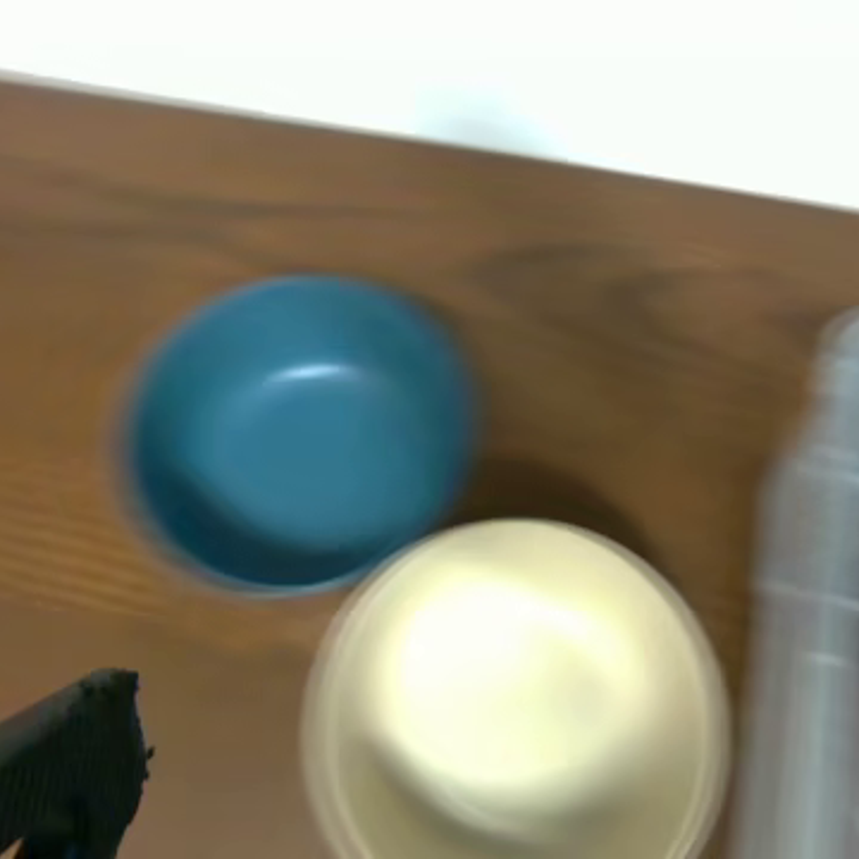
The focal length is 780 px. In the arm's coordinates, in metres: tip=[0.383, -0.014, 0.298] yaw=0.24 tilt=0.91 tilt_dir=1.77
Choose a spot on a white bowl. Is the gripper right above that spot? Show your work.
White bowl: at (516, 736)
Spot straight below the gripper: (454, 777)
Gap right in the picture: about 0.029 m
Gap up in the picture: about 0.020 m
Picture right, in the arm's axes = (cos(yaw), sin(yaw)) = (cos(0.24), sin(0.24)) = (0.971, 0.238)
Picture up, in the arm's axes = (-sin(yaw), cos(yaw)) = (-0.238, 0.971)
Move = gap right * picture right + gap up * picture up = 0.029 * (0.971, 0.238) + 0.020 * (-0.238, 0.971) = (0.023, 0.026) m
Goal = tip + move = (0.383, -0.014) + (0.023, 0.026) = (0.406, 0.012) m
Length of the move = sqrt(0.023^2 + 0.026^2) = 0.035 m
Lined up (within 0.02 m)? 0.035 >= 0.02, so no
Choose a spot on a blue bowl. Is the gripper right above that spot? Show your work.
Blue bowl: at (304, 409)
Spot straight below the gripper: (454, 777)
Gap right in the picture: about -0.094 m
Gap up in the picture: about 0.194 m
Picture right, in the arm's axes = (cos(yaw), sin(yaw)) = (cos(0.24), sin(0.24)) = (0.971, 0.238)
Picture up, in the arm's axes = (-sin(yaw), cos(yaw)) = (-0.238, 0.971)
Move = gap right * picture right + gap up * picture up = -0.094 * (0.971, 0.238) + 0.194 * (-0.238, 0.971) = (-0.137, 0.166) m
Goal = tip + move = (0.383, -0.014) + (-0.137, 0.166) = (0.246, 0.152) m
Length of the move = sqrt((-0.137)^2 + 0.166^2) = 0.215 m
Lined up (within 0.02 m)? 0.215 >= 0.02, so no
